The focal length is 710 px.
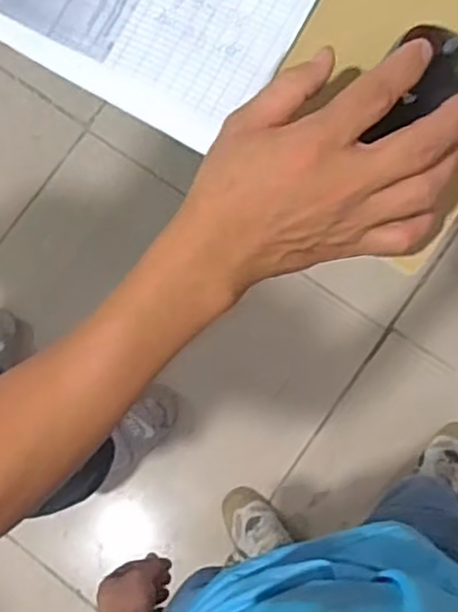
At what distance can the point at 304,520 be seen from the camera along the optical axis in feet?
4.640

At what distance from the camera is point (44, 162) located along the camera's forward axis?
1516 millimetres

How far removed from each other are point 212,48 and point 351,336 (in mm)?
1054

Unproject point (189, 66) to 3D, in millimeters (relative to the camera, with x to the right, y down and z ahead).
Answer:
(-26, -153, 468)

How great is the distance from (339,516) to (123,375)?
111.9 centimetres

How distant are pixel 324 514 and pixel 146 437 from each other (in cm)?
38.6

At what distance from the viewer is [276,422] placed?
4.759 ft

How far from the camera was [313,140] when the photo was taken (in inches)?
14.67

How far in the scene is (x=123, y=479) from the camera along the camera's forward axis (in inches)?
56.58

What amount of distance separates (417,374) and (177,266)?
114.2 cm

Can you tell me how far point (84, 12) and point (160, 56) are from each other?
61mm

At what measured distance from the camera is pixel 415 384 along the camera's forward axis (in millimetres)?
1448

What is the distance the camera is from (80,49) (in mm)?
471

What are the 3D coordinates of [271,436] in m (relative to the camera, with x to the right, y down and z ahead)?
(0.085, 0.267, 1.449)

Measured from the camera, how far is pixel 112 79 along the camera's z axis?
0.466 m

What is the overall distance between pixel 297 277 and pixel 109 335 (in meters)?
1.071

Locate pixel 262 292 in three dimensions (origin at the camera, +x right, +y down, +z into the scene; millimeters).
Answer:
(65, -25, 1439)

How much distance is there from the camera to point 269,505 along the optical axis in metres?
1.401
